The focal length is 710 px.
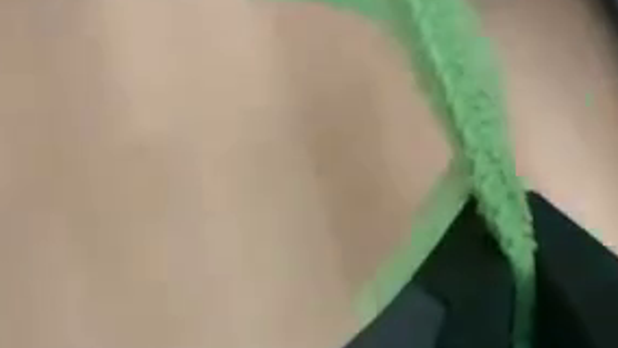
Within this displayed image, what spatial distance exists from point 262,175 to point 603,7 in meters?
0.281

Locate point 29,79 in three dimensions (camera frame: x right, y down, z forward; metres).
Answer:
(-0.171, -0.060, 0.476)

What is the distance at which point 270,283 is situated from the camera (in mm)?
438

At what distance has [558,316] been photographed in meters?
0.071

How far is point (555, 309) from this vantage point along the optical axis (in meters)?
0.072

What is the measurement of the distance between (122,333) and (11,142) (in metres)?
0.136

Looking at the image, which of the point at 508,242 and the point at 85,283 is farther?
the point at 85,283

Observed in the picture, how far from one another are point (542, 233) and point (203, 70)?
413 mm

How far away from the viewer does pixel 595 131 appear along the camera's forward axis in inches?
18.59

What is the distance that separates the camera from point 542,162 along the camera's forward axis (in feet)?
1.521

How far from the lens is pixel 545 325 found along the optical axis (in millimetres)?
77

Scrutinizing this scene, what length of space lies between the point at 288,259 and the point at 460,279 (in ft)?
1.214

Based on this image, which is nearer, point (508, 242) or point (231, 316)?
point (508, 242)

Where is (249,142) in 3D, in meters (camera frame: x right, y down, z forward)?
(-0.036, -0.021, 0.465)

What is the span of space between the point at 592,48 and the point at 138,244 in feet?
1.109

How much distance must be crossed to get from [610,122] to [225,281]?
0.922ft

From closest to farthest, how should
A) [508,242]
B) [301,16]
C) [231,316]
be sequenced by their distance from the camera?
[508,242]
[231,316]
[301,16]

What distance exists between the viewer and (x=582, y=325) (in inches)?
2.51

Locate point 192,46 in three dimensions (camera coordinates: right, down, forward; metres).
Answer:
(-0.075, -0.085, 0.485)

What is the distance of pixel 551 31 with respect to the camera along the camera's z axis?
496 millimetres

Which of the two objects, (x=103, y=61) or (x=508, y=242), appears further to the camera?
(x=103, y=61)

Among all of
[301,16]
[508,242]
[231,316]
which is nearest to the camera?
[508,242]

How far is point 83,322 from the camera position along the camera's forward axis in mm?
431
